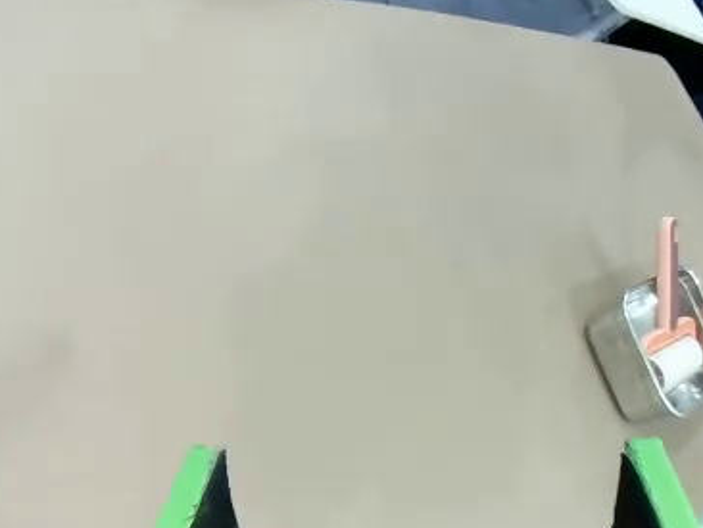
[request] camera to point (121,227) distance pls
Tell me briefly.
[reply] Estimated at 39.9 cm.
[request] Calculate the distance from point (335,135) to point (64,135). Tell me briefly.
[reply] approx 21.4 cm
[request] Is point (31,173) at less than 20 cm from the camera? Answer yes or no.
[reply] no
